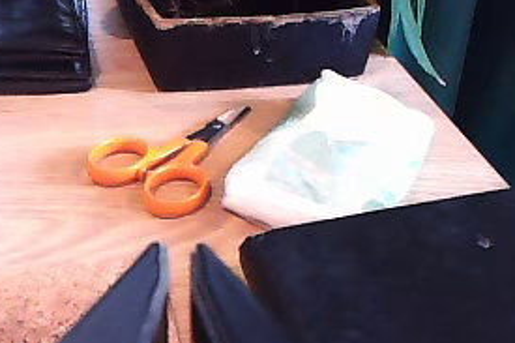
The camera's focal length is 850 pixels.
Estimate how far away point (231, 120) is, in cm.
40.0
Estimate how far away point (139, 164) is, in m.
0.36
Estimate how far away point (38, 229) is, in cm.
33.0
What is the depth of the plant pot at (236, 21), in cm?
44.7
